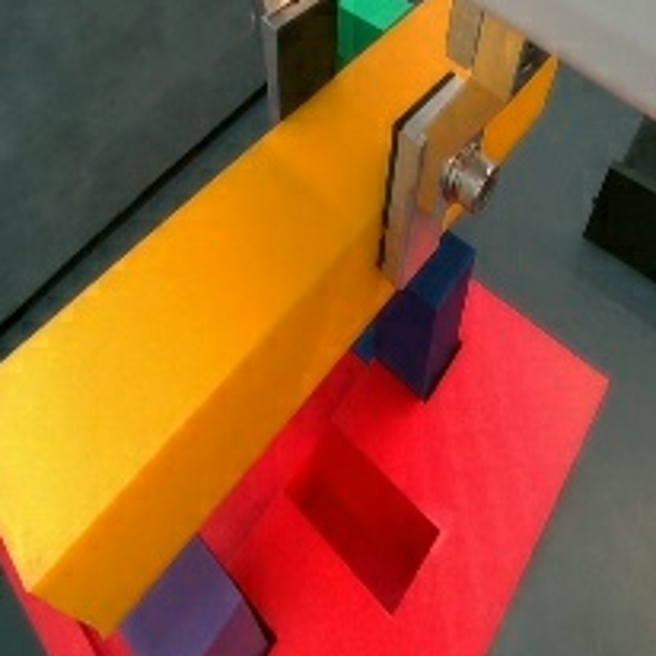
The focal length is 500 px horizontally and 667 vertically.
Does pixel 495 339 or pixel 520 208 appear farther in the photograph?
pixel 520 208

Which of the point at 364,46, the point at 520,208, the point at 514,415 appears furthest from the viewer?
the point at 520,208

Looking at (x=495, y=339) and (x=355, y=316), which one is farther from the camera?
(x=495, y=339)

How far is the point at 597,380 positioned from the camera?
241 mm

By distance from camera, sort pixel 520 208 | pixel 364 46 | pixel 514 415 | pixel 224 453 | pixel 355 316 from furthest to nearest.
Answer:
pixel 520 208 > pixel 364 46 > pixel 514 415 > pixel 355 316 > pixel 224 453

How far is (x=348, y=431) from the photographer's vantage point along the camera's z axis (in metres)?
0.23

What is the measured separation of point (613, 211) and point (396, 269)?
0.27 meters

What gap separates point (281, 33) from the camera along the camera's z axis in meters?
0.12

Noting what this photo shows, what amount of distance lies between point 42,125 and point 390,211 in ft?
1.06

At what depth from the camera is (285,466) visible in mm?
239

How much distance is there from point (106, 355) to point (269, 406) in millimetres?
39

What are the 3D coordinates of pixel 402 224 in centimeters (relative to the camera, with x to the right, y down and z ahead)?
(1.7, -1.8, 11.6)

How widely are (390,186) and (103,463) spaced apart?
2.97 inches

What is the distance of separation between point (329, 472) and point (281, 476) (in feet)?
0.12

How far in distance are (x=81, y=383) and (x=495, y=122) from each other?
129 mm

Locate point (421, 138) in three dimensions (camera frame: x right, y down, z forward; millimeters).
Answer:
(19, -29, 101)

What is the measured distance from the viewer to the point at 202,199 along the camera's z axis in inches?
4.81

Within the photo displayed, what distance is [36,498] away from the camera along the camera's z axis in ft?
0.29

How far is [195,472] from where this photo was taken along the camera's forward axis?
0.358 ft

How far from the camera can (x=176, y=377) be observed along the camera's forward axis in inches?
3.99

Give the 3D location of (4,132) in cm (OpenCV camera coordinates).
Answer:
(-22.1, -10.1, 33.0)

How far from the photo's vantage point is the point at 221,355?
0.10 m

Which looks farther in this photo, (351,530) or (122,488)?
(351,530)
